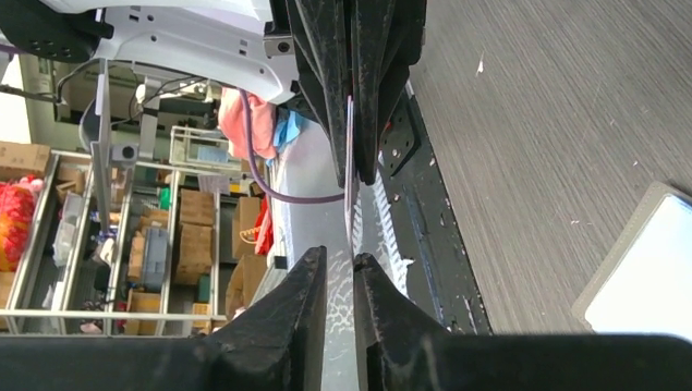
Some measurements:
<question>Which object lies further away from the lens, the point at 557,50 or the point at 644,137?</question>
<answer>the point at 557,50</answer>
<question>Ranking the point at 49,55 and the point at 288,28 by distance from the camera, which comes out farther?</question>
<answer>the point at 49,55</answer>
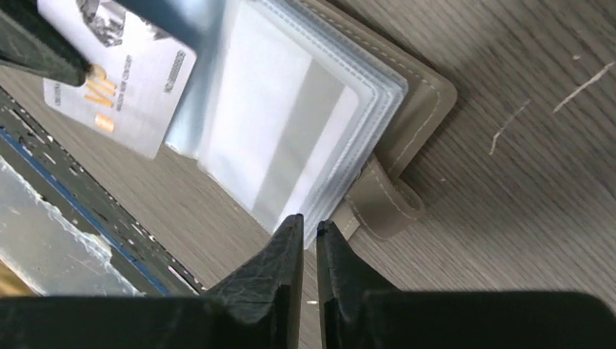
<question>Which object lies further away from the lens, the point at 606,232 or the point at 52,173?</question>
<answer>the point at 52,173</answer>
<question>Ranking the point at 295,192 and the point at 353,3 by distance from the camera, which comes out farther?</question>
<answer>the point at 295,192</answer>
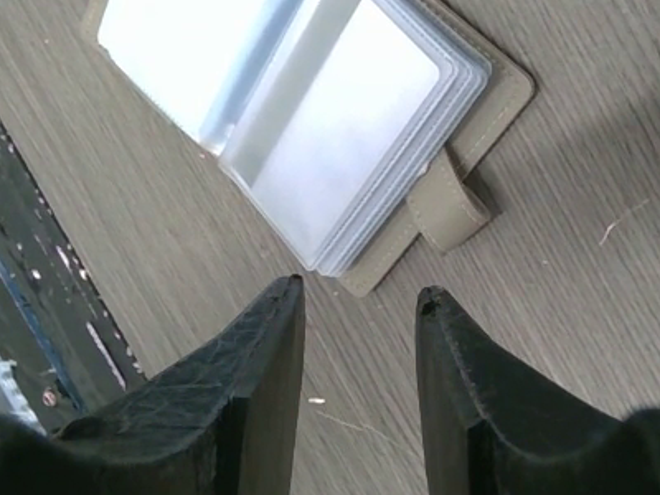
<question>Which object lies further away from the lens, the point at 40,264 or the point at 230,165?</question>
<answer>the point at 40,264</answer>
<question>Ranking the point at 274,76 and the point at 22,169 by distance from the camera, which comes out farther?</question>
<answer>the point at 22,169</answer>
